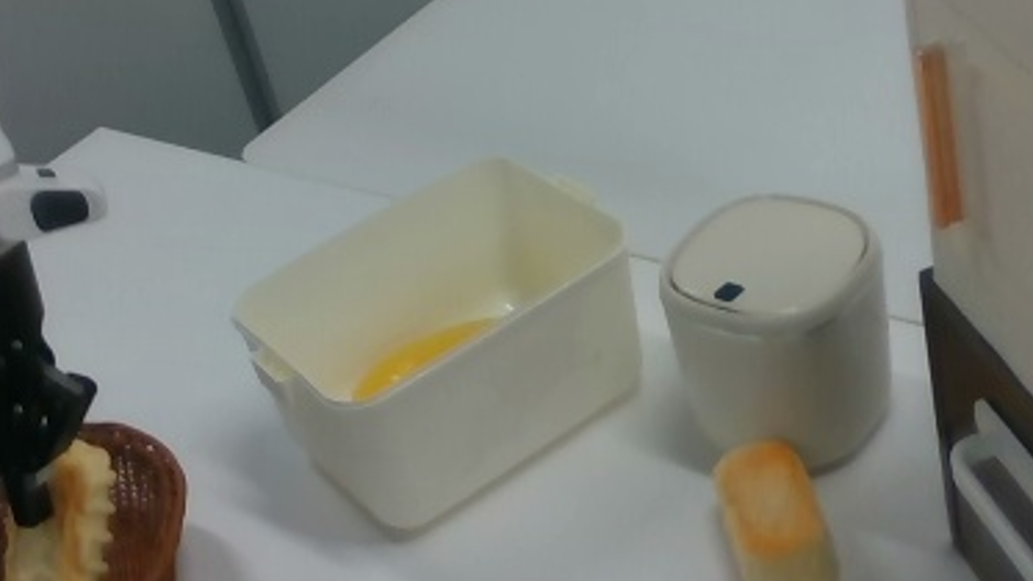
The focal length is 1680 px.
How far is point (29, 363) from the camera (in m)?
0.997
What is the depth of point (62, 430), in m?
1.006
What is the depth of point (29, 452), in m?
1.027
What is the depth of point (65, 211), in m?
0.986
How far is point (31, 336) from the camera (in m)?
1.001
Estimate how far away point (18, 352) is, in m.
0.999
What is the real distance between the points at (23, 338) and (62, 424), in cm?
5.6
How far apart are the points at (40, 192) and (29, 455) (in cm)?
16.9
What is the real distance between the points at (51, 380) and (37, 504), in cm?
9.2
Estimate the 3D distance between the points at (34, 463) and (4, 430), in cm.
2.7
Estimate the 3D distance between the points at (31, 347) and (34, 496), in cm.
10.4
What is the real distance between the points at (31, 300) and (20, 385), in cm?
5.2
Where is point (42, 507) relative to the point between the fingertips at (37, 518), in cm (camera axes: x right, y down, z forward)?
0.8, -0.9, -1.4
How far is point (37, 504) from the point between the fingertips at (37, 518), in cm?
1.9
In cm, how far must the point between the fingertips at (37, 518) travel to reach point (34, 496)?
2.3
